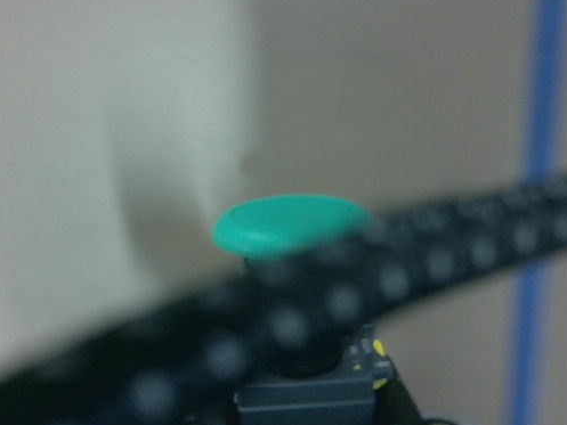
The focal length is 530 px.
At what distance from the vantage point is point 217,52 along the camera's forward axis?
172 millimetres

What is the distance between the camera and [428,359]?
0.21 metres

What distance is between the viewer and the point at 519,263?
15.9 centimetres

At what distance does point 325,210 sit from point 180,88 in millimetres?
66

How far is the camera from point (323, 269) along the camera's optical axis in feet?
0.45

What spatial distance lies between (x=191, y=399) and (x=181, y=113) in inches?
3.83

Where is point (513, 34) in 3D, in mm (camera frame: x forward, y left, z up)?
(178, -76, 59)

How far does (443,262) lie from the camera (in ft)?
0.47

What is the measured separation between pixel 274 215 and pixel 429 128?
0.236ft

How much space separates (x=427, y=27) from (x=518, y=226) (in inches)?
2.76

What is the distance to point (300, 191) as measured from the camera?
18.5 cm

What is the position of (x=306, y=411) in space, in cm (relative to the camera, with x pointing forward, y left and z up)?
(13.0, -0.5, -4.8)

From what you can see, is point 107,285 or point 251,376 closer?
point 251,376

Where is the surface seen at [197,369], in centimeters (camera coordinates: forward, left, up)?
(11.8, 1.9, -3.5)

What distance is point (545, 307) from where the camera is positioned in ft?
0.66

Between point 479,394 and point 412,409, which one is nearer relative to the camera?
point 412,409

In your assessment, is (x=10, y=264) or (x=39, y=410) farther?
(x=10, y=264)

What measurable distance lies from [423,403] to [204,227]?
11.1cm

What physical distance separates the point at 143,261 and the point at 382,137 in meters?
0.10

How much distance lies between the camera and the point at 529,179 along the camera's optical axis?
0.19m

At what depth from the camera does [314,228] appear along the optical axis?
14.5 cm
